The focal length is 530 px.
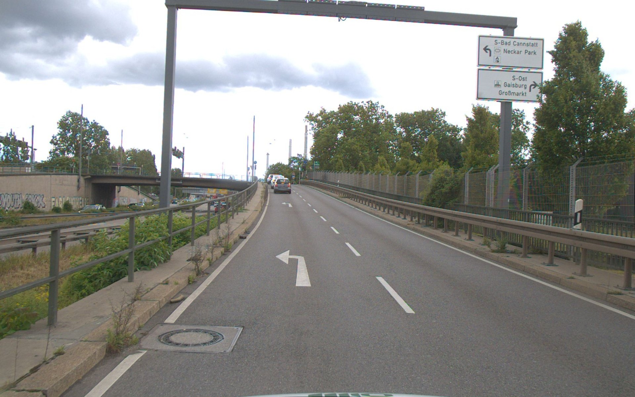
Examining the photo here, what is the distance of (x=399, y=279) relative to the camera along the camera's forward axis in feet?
31.9

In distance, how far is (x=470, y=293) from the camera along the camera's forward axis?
8.52m

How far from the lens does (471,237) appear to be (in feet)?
55.0

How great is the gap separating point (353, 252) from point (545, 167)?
5.35m

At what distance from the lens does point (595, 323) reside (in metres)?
6.74

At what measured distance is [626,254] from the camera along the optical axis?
28.5 ft

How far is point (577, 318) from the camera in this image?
7.03m

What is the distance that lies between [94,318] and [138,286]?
184 cm

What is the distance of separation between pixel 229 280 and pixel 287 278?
3.38 feet

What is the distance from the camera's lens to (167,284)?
798 centimetres

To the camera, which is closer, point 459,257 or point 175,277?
point 175,277

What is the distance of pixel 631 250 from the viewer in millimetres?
8650

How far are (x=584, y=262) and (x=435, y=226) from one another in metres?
9.72

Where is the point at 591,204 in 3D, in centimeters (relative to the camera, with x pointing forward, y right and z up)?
(1277, 643, -21)

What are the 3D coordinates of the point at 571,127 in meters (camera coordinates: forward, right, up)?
(12.49, 5.82, 1.51)

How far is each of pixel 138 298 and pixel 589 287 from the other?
23.1 ft

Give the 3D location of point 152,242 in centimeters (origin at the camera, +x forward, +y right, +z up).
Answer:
(935, -297, -78)

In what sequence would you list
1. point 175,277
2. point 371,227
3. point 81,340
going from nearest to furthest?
1. point 81,340
2. point 175,277
3. point 371,227

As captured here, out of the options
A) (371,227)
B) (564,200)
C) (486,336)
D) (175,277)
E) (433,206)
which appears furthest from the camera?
(433,206)

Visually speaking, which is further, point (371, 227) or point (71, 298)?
point (371, 227)

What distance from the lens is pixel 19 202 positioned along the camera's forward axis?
232 ft

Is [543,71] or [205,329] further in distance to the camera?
[543,71]

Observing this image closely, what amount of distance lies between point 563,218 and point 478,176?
667 centimetres
